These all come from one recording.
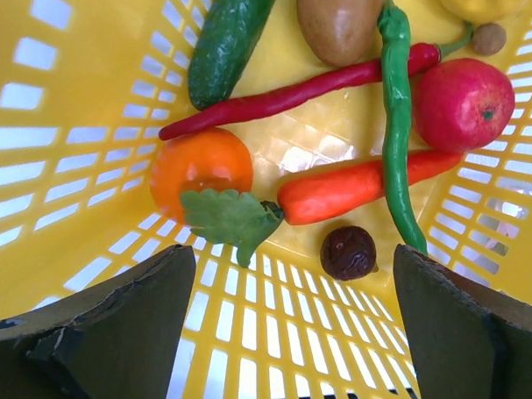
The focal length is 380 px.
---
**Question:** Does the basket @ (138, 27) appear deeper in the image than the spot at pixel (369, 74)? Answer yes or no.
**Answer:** No.

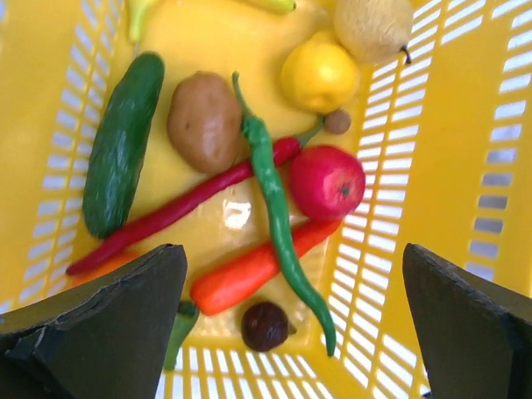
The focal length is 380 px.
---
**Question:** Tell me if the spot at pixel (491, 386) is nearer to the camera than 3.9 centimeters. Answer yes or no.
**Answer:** No.

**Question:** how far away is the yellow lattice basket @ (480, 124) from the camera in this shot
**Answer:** ~26.4 centimeters.

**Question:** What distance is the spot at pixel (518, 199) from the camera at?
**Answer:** ~22.8 centimeters.

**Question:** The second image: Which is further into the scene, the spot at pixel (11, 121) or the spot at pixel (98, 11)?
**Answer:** The spot at pixel (98, 11).

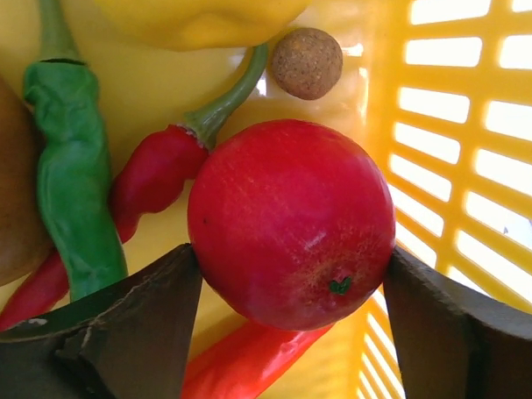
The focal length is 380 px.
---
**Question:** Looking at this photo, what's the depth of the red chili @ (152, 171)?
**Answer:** ~14.6 centimeters.

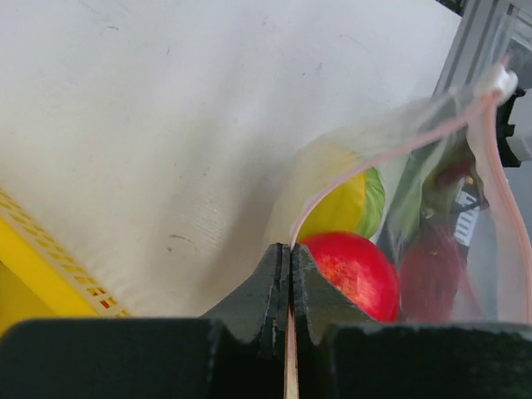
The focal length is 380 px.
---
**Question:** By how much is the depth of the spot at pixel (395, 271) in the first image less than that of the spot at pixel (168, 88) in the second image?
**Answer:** 22.7 centimeters.

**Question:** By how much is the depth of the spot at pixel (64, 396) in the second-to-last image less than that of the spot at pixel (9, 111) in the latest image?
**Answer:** 38.1 centimeters.

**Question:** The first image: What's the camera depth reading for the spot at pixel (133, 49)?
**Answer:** ~20.7 centimeters.

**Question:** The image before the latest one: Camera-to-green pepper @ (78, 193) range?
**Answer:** ~13.3 centimeters.

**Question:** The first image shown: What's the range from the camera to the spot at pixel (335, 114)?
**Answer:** ~34.1 centimeters.

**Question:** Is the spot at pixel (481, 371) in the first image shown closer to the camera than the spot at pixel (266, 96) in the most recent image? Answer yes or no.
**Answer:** Yes.

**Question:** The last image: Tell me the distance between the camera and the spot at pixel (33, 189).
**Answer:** ~43.7 centimeters.

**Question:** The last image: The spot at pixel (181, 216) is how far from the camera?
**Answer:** ~45.7 centimeters.

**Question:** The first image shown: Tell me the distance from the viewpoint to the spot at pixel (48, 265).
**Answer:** ~20.1 centimeters.

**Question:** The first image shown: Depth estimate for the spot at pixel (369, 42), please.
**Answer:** ~30.1 centimeters.

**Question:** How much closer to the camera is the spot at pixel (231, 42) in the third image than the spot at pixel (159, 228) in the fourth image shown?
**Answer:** 32.2 centimeters.

